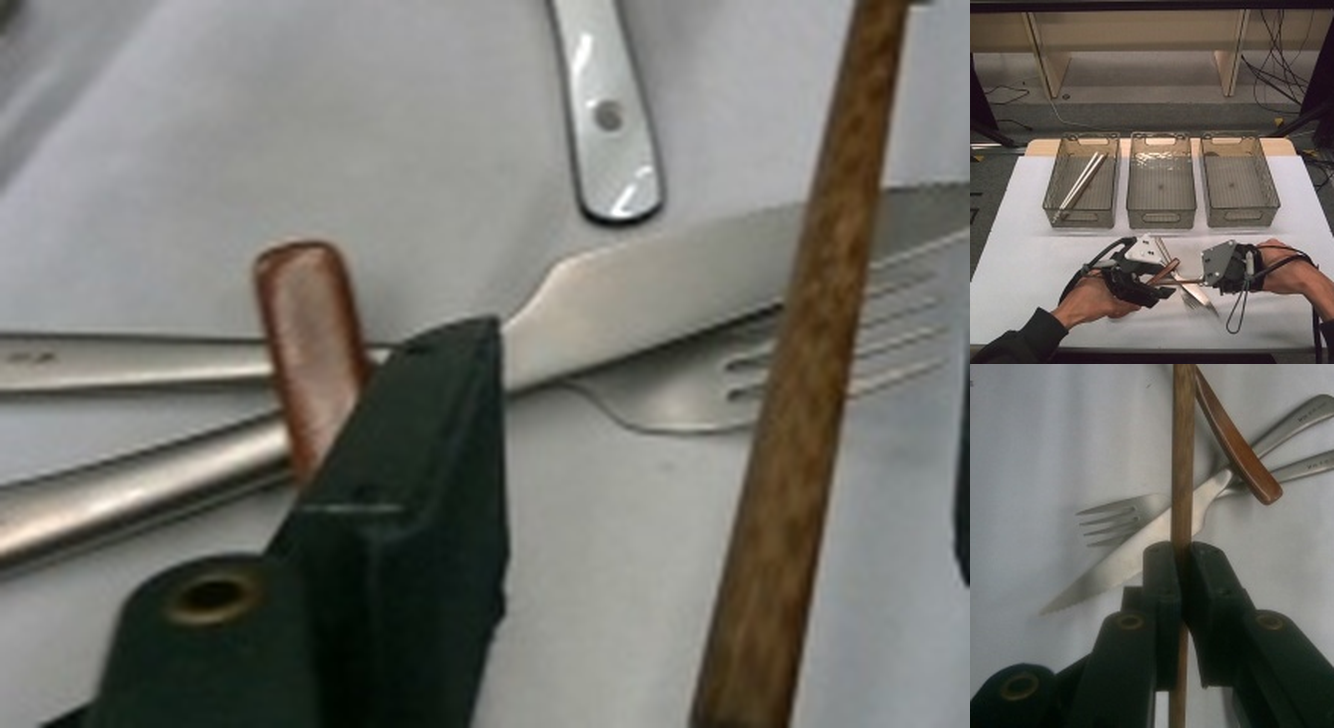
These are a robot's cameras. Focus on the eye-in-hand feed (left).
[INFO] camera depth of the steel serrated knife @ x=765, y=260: 7.6 inches.
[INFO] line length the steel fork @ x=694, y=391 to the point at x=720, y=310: 0.6 inches.
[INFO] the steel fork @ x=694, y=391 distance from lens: 7.7 inches.
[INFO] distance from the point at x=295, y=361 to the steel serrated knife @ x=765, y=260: 3.3 inches.
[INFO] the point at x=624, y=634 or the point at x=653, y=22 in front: The point at x=624, y=634.
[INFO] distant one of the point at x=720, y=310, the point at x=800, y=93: The point at x=800, y=93.
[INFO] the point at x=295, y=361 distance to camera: 7.3 inches.
